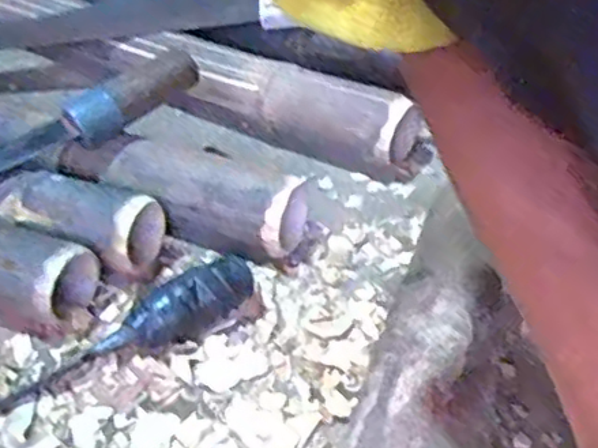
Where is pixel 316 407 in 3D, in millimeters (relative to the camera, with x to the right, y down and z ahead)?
(11, 111, 467)

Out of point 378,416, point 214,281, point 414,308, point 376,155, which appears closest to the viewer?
point 378,416

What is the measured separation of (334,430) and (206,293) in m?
0.120

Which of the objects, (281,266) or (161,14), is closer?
(281,266)

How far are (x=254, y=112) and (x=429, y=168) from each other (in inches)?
5.92

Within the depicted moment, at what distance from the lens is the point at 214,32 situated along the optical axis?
0.721 m

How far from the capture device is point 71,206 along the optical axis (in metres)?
0.535

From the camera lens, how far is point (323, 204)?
0.605 metres

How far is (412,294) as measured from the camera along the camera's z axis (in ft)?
1.517

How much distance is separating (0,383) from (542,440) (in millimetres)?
332

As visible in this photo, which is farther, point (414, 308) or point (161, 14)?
point (161, 14)

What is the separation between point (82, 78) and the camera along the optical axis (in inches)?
30.18

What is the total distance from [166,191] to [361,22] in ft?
1.096

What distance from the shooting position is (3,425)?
1.477ft

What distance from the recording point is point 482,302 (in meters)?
0.450

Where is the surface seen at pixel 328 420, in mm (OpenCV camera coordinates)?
(18, 117, 459)

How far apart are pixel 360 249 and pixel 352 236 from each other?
0.050 ft

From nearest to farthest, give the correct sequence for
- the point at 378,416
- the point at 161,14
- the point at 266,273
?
1. the point at 378,416
2. the point at 266,273
3. the point at 161,14

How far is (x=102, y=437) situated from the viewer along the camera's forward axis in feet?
1.469

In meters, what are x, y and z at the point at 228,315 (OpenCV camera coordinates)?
(-0.047, 0.060, 0.508)

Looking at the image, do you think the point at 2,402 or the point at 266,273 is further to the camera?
the point at 266,273

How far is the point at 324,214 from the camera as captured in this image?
596 mm

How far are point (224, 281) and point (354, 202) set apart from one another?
151 millimetres
